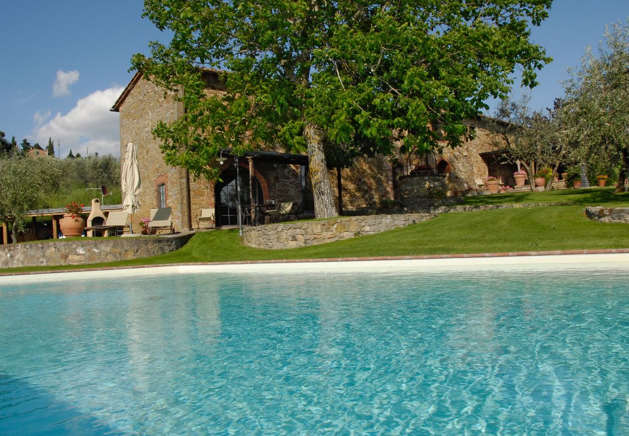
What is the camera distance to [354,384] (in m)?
4.36

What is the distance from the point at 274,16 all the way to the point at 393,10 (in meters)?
4.30

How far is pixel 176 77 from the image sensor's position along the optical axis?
1871 cm

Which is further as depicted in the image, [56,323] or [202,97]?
[202,97]

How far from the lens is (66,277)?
1471 cm

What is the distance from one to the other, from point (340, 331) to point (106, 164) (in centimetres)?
4618

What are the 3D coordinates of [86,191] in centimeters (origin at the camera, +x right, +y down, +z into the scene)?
(-1868, -218, 3980)

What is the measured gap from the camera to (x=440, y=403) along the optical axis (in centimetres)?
382

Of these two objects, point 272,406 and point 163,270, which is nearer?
point 272,406

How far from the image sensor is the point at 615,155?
49.6 ft

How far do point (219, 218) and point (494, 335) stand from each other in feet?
64.6

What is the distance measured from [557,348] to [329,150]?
1883 centimetres

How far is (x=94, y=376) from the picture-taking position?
500 cm

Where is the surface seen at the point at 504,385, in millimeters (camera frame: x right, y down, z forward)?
(1634, 1444, 4065)

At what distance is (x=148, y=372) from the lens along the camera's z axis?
4999 millimetres

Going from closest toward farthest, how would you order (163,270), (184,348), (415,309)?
(184,348)
(415,309)
(163,270)

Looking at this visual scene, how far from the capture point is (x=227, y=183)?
80.5 feet

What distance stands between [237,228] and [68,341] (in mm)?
14946

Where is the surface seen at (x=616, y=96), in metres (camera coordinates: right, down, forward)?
(9.19, -3.69, 14.49)

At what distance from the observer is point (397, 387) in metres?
4.23

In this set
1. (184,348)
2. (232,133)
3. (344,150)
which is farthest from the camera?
(344,150)

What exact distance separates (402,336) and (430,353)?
0.79 m
